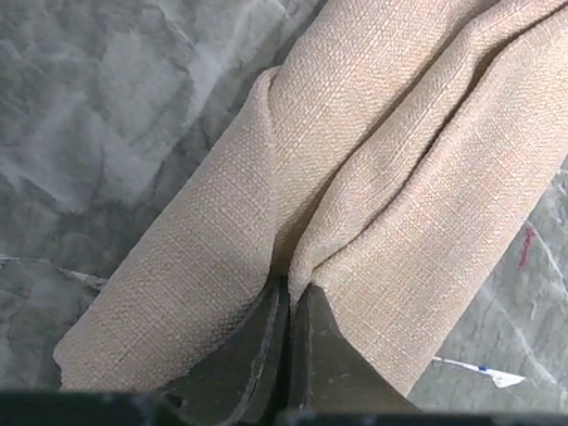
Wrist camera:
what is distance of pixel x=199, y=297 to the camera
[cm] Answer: About 14.1 centimetres from the camera.
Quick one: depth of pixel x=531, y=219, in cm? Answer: Maybe 20.5 centimetres.
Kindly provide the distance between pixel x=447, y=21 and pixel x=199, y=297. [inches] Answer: Roughly 4.0 inches.
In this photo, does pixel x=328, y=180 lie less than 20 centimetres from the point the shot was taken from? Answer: yes
